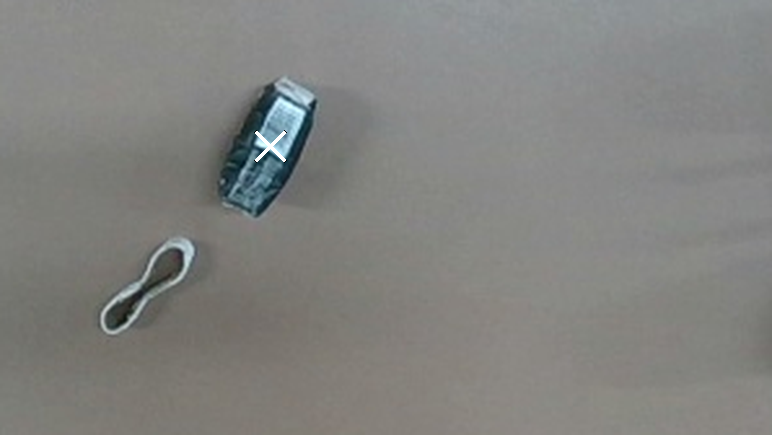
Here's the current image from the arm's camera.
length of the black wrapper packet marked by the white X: 3.1 inches.
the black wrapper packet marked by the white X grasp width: 1.5 inches.
